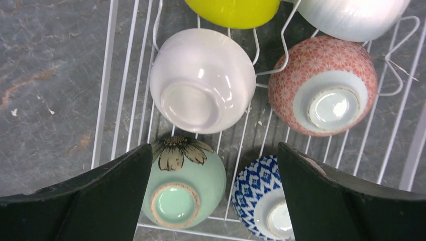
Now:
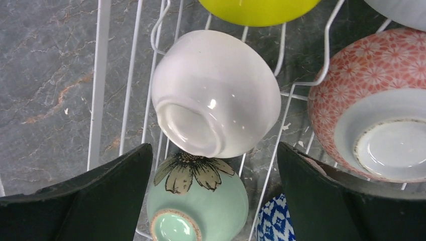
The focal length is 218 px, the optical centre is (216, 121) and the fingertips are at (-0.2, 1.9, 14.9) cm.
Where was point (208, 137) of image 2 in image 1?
[207, 113]
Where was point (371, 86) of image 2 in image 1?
[314, 69]
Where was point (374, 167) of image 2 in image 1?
[319, 124]
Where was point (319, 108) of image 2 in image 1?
[281, 88]
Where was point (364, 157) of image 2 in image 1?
[313, 117]
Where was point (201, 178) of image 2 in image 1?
[191, 155]
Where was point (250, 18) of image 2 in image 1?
[231, 22]
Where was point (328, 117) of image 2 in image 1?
[288, 93]
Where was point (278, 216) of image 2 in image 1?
[253, 178]
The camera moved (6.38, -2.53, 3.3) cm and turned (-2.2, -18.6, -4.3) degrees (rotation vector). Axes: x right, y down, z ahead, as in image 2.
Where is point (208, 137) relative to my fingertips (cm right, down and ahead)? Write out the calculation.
Same point in image 1: (207, 113)
Lens distortion: small
Corrected for the turn = (207, 113) rotated by (2.2, 18.6, 4.3) degrees = (280, 106)
Shift in x = 280 - 208 = 72 px
Pixels from centre = 280 - 216 = 64 px
Depth = (focal length * move right - pixels from centre * move ahead) / shift = (218 * 6.38 - 64 * 3.3) / 72 = (1390.84 - 211.2) / 72 = 1179.64 / 72 = 16.4 cm
Right of the camera = (x - centre x) * depth / focal length = (208 - 216) * 16.4 / 218 = -0.6 cm
Down from the camera = (y - centre y) * depth / focal length = (137 - 121) * 16.4 / 218 = 1.2 cm
From the fingertips = (right, down, depth) - fingertips = (-0.6, 1.2, 16.4) - (-0.2, 1.9, 14.9) = (-0.4, -0.7, 1.5) cm
Between the fingers? maybe
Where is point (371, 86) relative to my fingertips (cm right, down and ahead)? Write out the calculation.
Same point in image 1: (314, 69)
Lens distortion: small
Corrected for the turn = (314, 69) rotated by (2.2, 18.6, 4.3) degrees = (425, 58)
Shift in x = 425 - 371 = 54 px
Pixels from centre = 425 - 216 = 209 px
Depth = (focal length * move right - pixels from centre * move ahead) / shift = (218 * 6.38 - 209 * 3.3) / 54 = (1390.84 - 689.7) / 54 = 701.14 / 54 = 13.0 cm
Right of the camera ~ 9.4 cm
Down from the camera ~ -2.1 cm
From the fingertips = (right, down, depth) - fingertips = (9.4, -2.1, 13.0) - (-0.2, 1.9, 14.9) = (9.6, -4.0, -1.9) cm
Between the fingers? no
